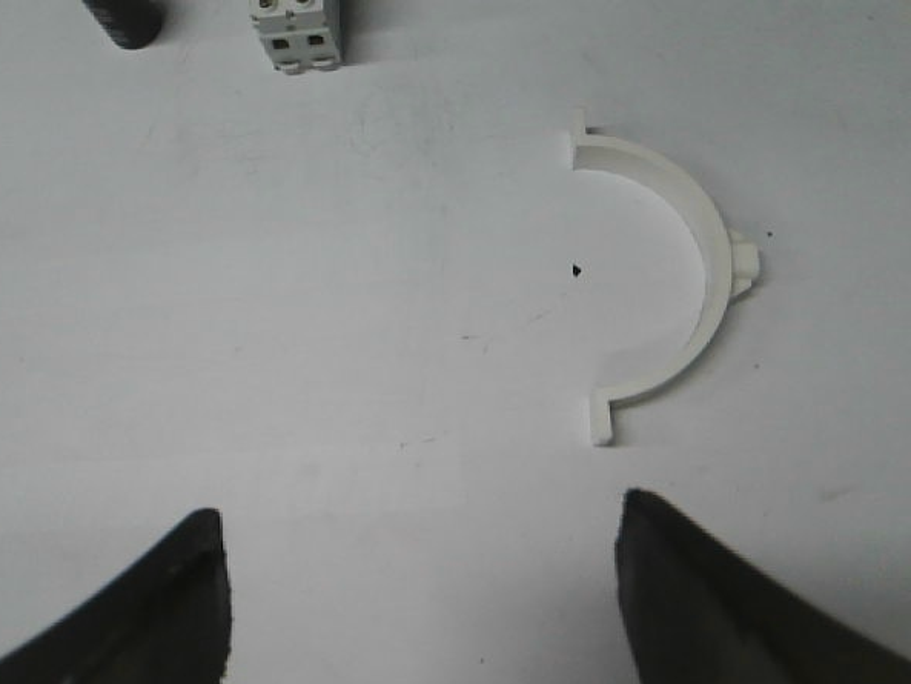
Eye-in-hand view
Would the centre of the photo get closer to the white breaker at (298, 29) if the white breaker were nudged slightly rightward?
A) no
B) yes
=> B) yes
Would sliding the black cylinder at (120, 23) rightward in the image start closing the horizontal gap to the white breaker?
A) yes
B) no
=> A) yes
